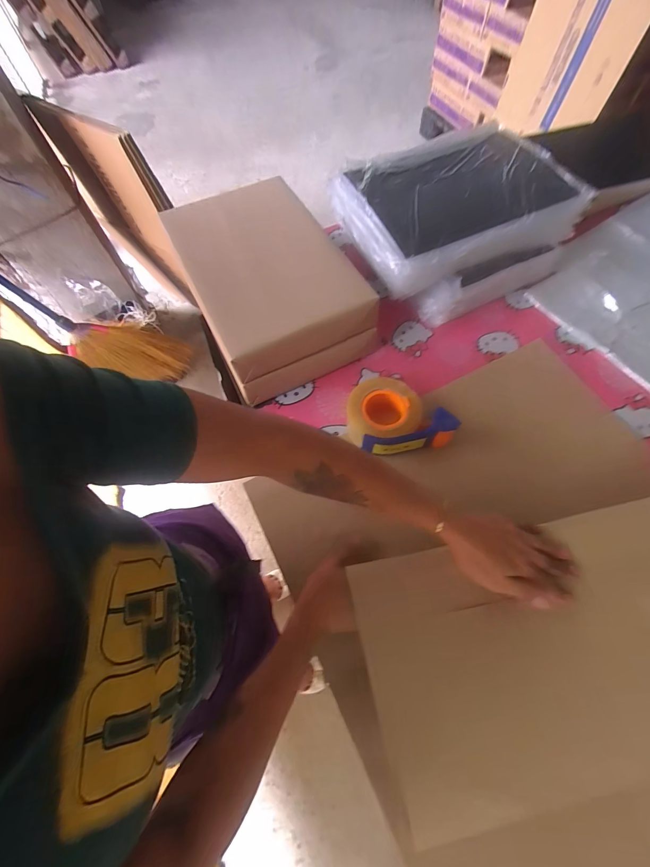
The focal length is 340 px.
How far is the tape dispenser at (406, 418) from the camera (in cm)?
56.7
